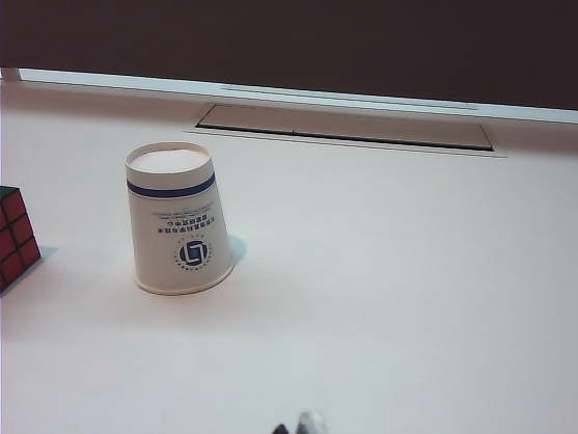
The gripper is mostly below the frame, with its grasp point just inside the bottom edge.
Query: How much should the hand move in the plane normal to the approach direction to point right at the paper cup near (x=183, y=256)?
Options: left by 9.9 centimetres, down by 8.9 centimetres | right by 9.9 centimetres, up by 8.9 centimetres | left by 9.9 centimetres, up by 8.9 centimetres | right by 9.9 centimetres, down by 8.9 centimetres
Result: left by 9.9 centimetres, down by 8.9 centimetres
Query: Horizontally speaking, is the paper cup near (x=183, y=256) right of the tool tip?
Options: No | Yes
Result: No
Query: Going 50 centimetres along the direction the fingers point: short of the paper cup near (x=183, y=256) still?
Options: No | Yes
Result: No
